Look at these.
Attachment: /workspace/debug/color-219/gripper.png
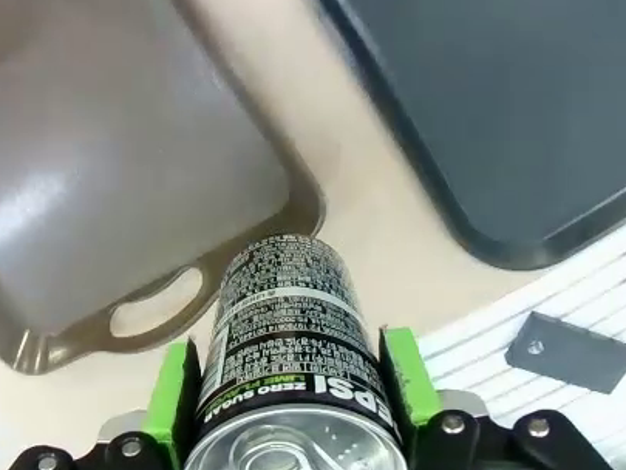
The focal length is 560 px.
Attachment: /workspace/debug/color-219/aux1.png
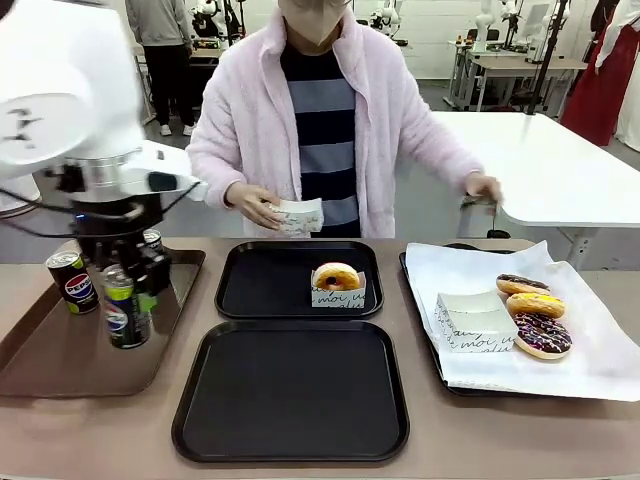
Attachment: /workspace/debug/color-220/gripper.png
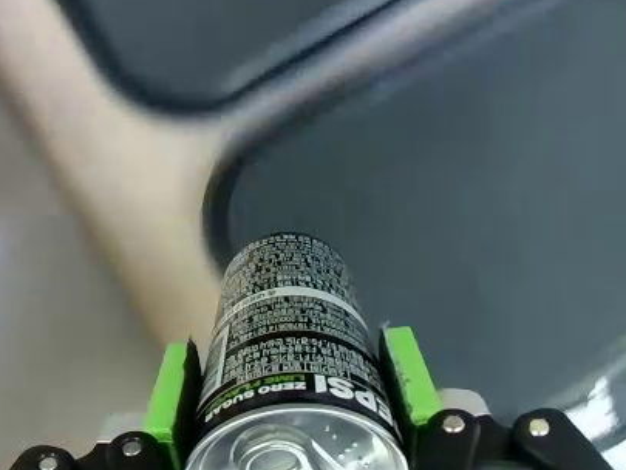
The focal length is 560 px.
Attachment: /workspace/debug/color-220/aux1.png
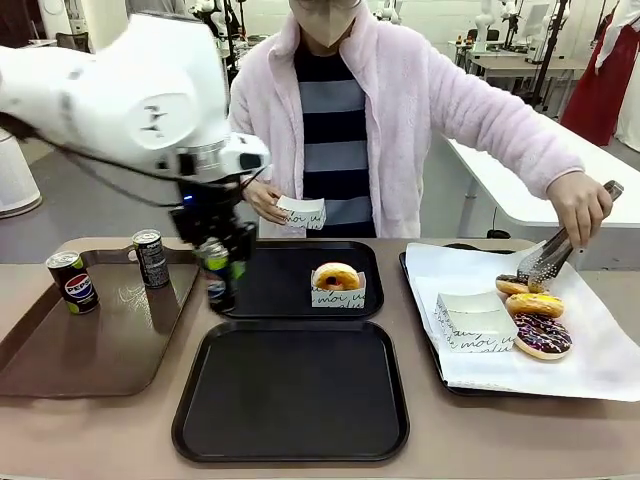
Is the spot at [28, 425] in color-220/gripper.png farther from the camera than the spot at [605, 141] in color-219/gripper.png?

yes

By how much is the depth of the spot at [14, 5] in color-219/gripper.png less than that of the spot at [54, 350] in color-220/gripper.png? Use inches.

1.9 inches

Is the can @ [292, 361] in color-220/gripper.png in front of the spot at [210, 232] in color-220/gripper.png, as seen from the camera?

yes

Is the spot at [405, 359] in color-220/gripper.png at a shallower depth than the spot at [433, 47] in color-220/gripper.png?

yes

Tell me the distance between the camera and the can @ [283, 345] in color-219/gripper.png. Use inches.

4.8 inches

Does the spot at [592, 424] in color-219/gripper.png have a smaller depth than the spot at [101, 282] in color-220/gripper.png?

no

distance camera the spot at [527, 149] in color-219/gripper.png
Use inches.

12.5 inches

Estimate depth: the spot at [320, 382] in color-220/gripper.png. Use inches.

4.3 inches

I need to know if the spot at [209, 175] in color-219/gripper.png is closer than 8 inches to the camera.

no

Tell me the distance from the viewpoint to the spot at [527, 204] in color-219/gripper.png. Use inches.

13.1 inches

